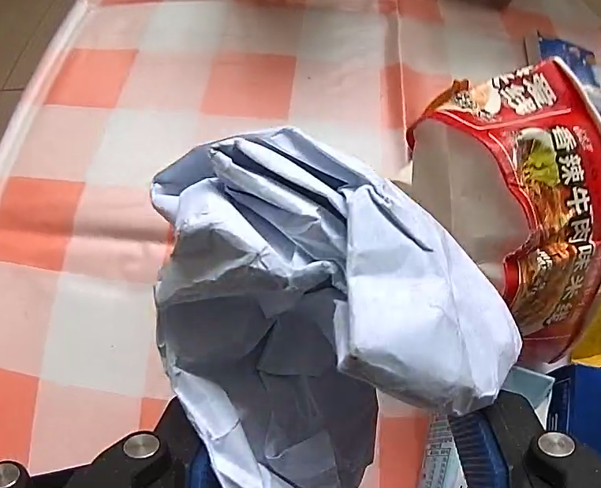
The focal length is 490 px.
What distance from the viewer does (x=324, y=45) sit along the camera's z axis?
0.319 metres

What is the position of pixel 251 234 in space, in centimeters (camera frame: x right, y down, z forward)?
(-0.8, -0.2, 8.3)

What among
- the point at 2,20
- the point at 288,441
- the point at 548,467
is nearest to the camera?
the point at 548,467

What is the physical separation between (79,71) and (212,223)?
0.285 meters

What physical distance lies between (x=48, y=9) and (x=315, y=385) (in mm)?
914

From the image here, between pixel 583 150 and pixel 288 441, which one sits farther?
pixel 583 150

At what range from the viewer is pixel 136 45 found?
31.4 cm

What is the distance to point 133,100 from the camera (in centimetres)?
29.1

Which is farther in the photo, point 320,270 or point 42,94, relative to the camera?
point 42,94

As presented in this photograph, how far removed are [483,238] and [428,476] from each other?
103 millimetres

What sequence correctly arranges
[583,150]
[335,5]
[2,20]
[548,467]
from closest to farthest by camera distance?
[548,467] → [583,150] → [335,5] → [2,20]

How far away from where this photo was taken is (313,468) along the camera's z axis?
92mm

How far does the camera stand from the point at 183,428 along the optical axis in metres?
0.088

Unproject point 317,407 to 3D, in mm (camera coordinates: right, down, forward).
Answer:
(3, 33, 93)

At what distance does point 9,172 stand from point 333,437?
0.266 metres

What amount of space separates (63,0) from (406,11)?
2.342 feet

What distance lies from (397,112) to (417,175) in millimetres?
122

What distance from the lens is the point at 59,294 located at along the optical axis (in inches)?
9.12

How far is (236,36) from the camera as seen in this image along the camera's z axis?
0.320 m

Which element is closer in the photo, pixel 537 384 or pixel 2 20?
pixel 537 384

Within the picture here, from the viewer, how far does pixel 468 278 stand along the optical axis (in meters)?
0.090

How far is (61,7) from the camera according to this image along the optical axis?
732 mm

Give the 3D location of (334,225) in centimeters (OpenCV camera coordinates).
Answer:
(0.6, -0.3, 8.7)
